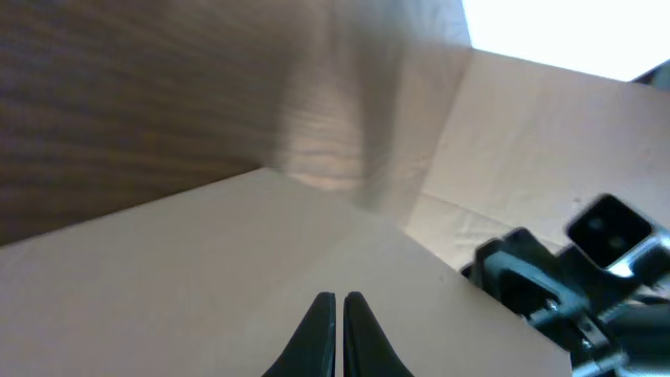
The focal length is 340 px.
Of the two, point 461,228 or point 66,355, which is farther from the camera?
point 461,228

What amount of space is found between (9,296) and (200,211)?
3.47 inches

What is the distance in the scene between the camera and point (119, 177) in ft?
0.537

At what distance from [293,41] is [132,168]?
0.454 feet

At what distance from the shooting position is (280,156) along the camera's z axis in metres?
0.282

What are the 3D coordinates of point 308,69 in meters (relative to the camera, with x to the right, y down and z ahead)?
(-0.024, -0.095, 0.269)

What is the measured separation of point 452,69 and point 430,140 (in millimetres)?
169

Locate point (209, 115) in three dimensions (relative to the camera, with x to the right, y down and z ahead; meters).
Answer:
(-0.075, -0.043, 0.199)

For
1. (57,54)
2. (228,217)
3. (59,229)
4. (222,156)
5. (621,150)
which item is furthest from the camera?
(621,150)

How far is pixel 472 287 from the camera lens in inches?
8.03

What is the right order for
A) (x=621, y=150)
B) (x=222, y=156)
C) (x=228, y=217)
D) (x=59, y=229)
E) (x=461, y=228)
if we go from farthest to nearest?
(x=461, y=228), (x=621, y=150), (x=222, y=156), (x=228, y=217), (x=59, y=229)

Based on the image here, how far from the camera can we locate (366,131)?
43.3cm

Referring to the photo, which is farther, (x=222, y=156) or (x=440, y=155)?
(x=440, y=155)

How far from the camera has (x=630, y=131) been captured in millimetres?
743

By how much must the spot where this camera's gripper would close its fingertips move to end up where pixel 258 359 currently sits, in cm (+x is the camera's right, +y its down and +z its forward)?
(-2.7, 2.5, 2.2)

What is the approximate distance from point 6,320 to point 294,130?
0.212 metres

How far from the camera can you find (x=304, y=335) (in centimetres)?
6.7

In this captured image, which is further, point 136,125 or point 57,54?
point 136,125

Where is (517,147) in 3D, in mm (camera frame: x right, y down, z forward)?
(446, -104, 840)

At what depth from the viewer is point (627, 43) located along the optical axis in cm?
61.8

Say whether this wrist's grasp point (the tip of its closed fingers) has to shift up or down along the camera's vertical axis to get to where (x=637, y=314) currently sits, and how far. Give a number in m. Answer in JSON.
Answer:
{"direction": "down", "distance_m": 0.059}

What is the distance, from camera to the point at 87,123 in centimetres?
14.2

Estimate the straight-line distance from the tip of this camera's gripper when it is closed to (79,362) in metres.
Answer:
0.076

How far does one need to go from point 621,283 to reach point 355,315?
0.236 metres

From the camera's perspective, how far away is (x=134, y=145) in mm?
164

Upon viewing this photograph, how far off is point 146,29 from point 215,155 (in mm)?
83

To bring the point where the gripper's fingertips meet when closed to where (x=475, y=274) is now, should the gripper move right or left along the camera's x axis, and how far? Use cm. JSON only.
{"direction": "right", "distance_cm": 8.4}
